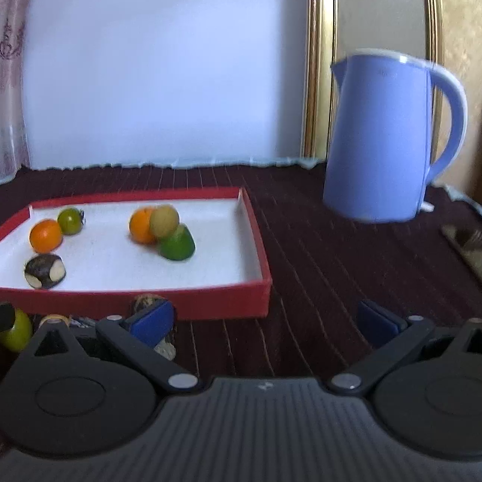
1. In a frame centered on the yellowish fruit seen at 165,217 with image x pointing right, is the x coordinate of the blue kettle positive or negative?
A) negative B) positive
B)
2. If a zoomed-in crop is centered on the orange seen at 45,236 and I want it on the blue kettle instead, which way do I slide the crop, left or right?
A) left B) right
B)
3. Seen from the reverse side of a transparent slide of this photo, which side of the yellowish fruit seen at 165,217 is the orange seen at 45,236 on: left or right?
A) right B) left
A)
